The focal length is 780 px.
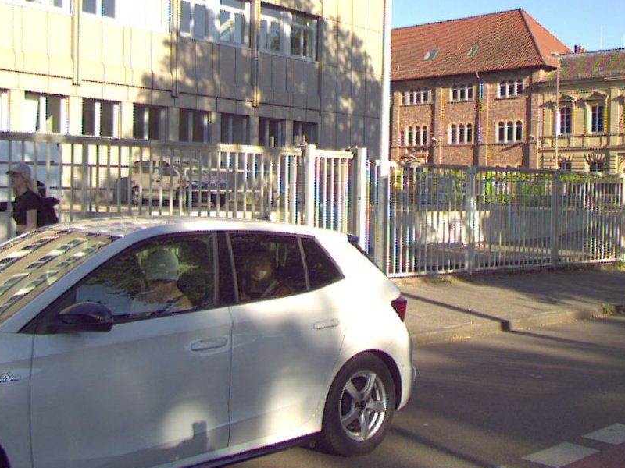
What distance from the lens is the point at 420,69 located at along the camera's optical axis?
6857 cm

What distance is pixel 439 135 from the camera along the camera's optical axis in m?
67.6

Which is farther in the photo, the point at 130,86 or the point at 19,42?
the point at 130,86

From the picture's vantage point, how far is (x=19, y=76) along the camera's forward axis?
1077 inches

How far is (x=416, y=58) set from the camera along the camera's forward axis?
70449mm

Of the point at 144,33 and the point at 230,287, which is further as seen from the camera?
the point at 144,33

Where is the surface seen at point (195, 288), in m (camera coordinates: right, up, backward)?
(-0.66, -0.29, -4.38)

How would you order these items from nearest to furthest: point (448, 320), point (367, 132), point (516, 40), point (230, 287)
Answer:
point (230, 287)
point (448, 320)
point (367, 132)
point (516, 40)

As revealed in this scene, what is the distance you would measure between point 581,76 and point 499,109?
730 centimetres

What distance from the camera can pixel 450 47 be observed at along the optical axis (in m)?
68.9

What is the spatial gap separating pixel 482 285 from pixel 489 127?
54307 mm

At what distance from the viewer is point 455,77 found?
66654mm

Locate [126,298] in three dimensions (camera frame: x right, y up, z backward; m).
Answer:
(-1.13, -0.37, -4.67)

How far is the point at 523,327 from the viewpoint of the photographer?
966cm

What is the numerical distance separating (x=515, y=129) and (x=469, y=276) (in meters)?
52.4

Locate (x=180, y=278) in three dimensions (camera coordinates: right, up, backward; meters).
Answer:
(-0.73, -0.24, -4.28)

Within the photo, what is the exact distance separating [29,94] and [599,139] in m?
44.0

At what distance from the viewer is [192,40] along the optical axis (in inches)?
1304

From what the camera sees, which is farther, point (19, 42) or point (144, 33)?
point (144, 33)

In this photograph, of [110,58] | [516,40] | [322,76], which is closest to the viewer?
[110,58]

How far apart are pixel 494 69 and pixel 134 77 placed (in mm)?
40707

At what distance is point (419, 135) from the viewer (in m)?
71.6

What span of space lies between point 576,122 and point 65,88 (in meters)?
42.9
